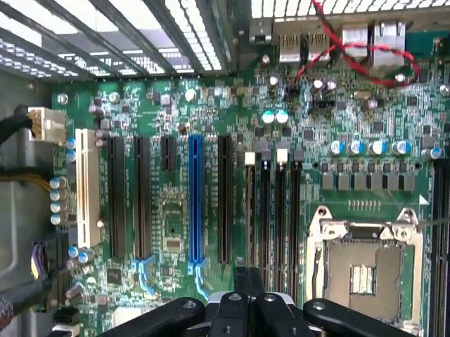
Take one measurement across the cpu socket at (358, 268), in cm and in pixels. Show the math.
Actual size ≈ 7.8 cm
Endpoints: (306, 266), (422, 271)
Size in pixels = √((422 − 306)² + (271 − 266)²) = 116 px
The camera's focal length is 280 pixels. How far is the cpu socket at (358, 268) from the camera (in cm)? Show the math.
Distance from the camera = focal length × actual size ÷ size in pixels = 280 × 7.8 ÷ 116 = 18.8 cm
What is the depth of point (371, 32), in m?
0.159
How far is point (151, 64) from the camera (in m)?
0.180
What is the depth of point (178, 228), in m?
0.207
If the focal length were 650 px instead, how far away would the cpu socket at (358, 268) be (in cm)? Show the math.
Distance from the camera = focal length × actual size ÷ size in pixels = 650 × 7.8 ÷ 116 = 43.7 cm
